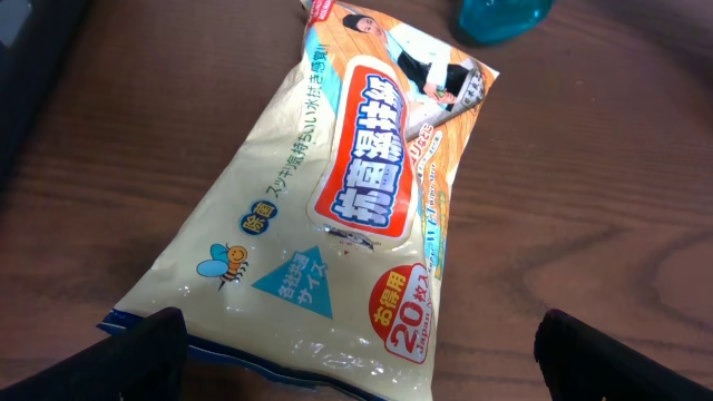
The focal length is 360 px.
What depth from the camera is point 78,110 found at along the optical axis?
19.6 cm

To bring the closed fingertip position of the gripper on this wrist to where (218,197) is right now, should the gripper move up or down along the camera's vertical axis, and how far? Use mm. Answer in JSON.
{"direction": "up", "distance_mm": 35}

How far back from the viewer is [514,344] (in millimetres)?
197

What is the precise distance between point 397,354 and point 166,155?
0.16 m

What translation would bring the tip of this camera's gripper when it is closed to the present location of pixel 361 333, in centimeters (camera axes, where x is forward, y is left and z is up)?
(4.5, -0.2, -1.7)

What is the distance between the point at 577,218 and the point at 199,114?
249mm

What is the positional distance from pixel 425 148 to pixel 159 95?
157 millimetres

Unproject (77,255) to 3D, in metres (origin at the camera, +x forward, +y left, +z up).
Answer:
(0.168, 0.132, -0.025)

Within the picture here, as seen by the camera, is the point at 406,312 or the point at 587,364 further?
the point at 406,312

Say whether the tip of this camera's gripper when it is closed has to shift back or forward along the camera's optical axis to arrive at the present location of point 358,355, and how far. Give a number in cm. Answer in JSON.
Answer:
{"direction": "forward", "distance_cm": 4.1}

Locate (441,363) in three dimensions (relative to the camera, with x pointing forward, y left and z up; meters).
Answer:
(0.185, -0.042, -0.083)

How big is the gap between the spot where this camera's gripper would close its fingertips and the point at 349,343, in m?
0.05

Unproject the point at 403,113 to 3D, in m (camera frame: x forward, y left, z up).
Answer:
(0.190, -0.023, 0.047)

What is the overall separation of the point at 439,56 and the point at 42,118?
222 millimetres

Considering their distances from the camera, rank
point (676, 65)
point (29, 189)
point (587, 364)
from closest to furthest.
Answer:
point (587, 364)
point (29, 189)
point (676, 65)

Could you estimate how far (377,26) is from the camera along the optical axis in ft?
0.67

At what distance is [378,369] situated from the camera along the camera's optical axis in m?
0.14

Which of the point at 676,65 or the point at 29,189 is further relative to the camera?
the point at 676,65

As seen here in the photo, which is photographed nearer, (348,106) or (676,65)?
(348,106)

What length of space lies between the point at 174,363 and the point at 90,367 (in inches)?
1.12

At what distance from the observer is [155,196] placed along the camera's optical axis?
0.610 ft

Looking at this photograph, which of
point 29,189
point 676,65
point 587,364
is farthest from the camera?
point 676,65

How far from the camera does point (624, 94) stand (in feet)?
1.00

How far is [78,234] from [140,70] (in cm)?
10.3

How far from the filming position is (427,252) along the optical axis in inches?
6.98

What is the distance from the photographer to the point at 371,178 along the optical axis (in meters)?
0.17

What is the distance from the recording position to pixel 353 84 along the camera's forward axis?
18.3 centimetres
